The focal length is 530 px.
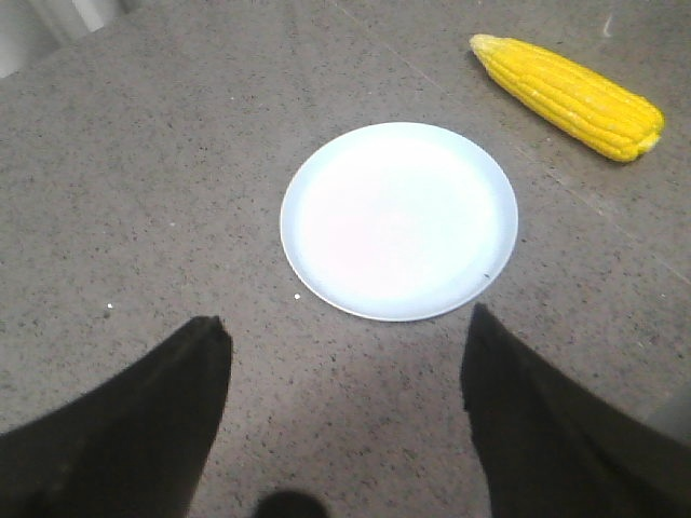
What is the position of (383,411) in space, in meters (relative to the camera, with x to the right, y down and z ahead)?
(0.025, 0.118, 0.356)

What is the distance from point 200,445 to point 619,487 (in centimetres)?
6.9

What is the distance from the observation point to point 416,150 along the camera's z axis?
1.494 ft

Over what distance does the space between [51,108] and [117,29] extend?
122 millimetres

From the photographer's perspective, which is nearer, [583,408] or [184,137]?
[583,408]

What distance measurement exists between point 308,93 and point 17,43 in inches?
12.85

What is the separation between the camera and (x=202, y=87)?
20.95 inches

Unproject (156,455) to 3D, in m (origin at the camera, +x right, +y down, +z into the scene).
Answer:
(-0.029, 0.034, 0.083)

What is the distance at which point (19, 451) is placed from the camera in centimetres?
6.7

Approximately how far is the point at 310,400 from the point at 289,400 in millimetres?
14

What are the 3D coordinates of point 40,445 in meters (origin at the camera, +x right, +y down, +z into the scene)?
(-0.039, 0.027, 0.068)

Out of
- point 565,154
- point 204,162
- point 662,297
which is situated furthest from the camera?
point 204,162

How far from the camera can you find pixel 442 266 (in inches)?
15.80

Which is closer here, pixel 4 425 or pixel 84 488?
pixel 84 488

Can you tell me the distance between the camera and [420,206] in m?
0.432

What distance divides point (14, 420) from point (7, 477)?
38.7cm

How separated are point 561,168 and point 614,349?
15.4 cm

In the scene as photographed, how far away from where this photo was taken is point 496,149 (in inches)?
17.99

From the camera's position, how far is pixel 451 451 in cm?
33.9

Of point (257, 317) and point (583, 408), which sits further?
point (257, 317)

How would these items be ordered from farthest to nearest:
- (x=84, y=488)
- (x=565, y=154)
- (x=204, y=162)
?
(x=204, y=162)
(x=565, y=154)
(x=84, y=488)

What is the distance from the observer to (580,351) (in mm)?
363

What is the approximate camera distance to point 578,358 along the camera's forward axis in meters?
0.361
